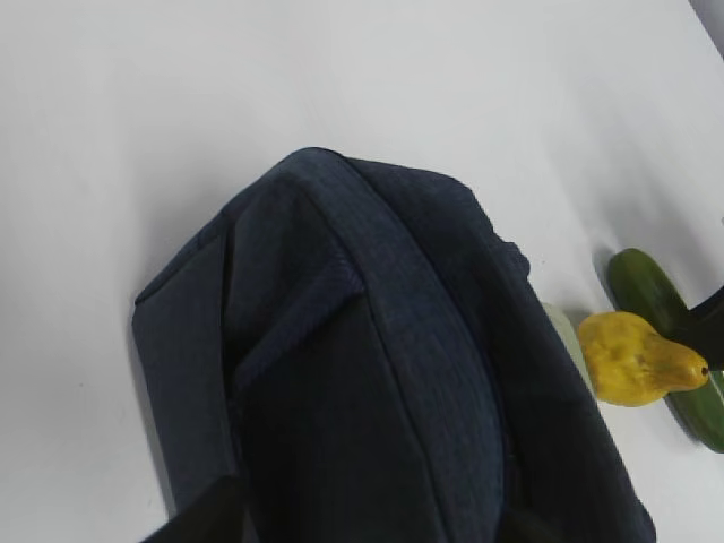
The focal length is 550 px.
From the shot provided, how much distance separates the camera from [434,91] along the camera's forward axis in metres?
0.45

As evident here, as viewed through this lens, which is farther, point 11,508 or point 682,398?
point 682,398

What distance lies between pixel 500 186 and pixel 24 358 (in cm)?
35.2

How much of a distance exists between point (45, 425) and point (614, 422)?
39.8cm

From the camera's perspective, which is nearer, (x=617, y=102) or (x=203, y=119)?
(x=203, y=119)

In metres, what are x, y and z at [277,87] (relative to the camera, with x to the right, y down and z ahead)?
(-0.058, -0.114, 0.383)

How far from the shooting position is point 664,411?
0.47 metres

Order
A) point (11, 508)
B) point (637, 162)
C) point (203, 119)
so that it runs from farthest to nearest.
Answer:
point (637, 162), point (203, 119), point (11, 508)

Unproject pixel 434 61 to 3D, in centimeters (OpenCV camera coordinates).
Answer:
(6.1, -15.9, 46.4)

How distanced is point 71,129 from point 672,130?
57.4 cm

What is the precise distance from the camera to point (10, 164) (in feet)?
0.95

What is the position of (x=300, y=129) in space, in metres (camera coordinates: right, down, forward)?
(-0.042, -0.084, 0.379)

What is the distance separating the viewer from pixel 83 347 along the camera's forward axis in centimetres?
27.4

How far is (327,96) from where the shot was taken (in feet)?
1.31

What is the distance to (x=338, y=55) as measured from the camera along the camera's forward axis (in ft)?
1.37

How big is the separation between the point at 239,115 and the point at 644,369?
1.032 feet

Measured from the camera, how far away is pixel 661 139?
58.5 centimetres

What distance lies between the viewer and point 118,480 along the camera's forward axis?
262mm

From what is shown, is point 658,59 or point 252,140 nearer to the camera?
point 252,140

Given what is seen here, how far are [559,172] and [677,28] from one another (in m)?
0.33

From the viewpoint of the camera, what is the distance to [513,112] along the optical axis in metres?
0.49

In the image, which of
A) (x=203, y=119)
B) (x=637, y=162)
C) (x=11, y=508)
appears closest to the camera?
(x=11, y=508)

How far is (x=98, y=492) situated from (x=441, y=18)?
430 mm
